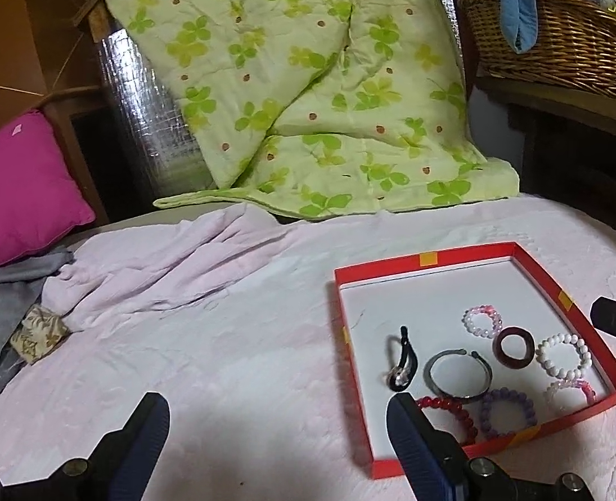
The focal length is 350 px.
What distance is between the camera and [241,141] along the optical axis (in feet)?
2.689

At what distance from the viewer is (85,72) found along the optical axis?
770 millimetres

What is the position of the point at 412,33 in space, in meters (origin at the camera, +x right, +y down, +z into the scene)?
(0.288, -0.593, 0.769)

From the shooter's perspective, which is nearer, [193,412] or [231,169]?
[193,412]

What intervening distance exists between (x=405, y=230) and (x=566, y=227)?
0.321 metres

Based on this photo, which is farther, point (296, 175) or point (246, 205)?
point (296, 175)

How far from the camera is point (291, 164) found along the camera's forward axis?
815 mm

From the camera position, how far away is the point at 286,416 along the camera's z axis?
11.41 inches

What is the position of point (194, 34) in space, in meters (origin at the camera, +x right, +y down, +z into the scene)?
(-0.276, -0.586, 0.751)

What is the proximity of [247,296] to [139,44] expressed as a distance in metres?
0.778

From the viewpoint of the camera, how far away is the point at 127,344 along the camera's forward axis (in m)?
0.435

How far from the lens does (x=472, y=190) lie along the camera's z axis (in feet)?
2.113

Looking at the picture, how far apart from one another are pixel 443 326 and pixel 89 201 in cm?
85.1

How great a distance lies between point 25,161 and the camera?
1.869 feet

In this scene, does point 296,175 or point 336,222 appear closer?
point 336,222

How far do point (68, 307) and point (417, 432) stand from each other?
64.2cm

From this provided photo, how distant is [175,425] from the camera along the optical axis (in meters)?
0.291

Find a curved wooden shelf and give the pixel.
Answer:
[614,117]
